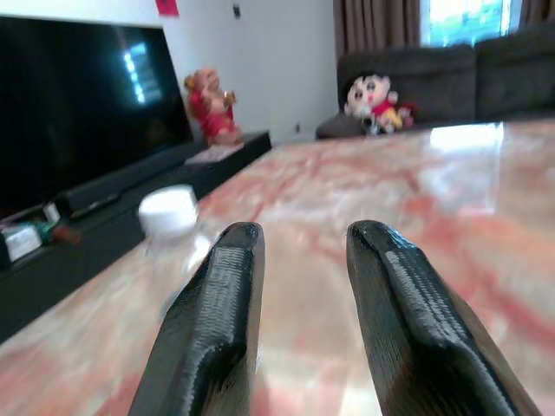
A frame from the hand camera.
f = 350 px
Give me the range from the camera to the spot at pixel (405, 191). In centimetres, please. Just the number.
48.8
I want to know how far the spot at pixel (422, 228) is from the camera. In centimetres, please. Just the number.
38.4
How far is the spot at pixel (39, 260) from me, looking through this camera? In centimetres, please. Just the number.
92.8
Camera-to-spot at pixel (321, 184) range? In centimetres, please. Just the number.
58.1
